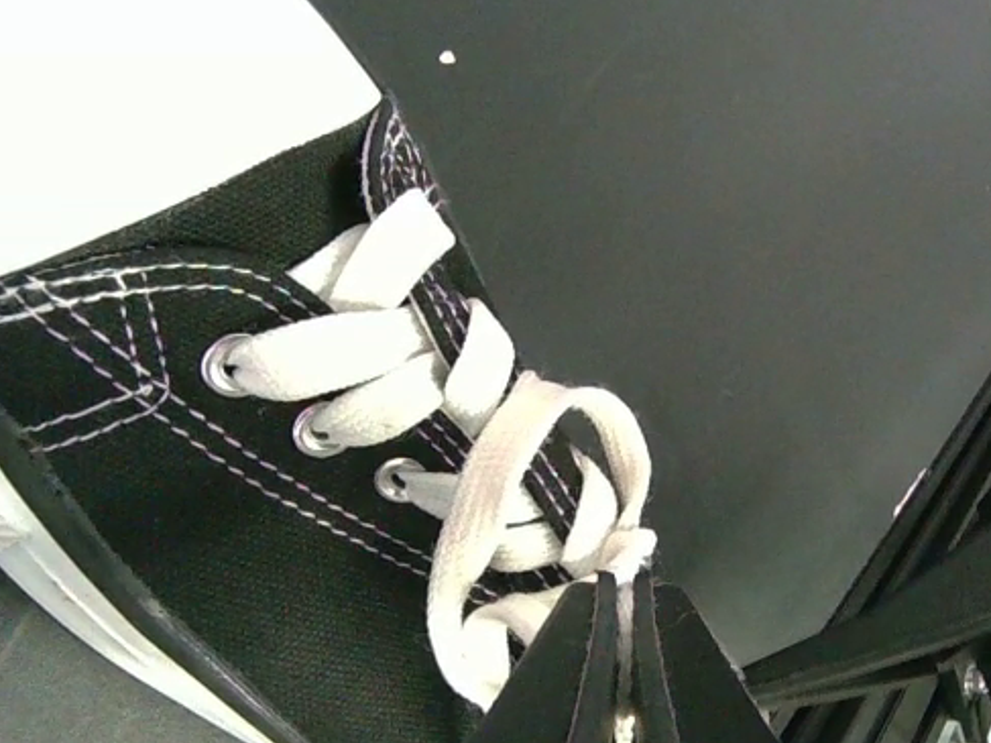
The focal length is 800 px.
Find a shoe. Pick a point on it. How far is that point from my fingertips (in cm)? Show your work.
Where the fingertips would meet: pixel (621, 625), depth ≈ 9.6 cm
Shoe: pixel (269, 459), depth ≈ 12.2 cm
Ahead = object depth - fingertip depth = 12.2 - 9.6 = 2.6 cm
Right of the fingertips ≈ -5.4 cm
Down from the fingertips ≈ -1.6 cm
Straight-line distance = √(ahead² + right² + down²) = √(2.6² + (-5.4)² + (-1.6)²) = 6.2 cm
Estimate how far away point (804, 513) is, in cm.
29.9
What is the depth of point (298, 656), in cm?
12.7
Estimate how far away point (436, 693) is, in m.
0.14
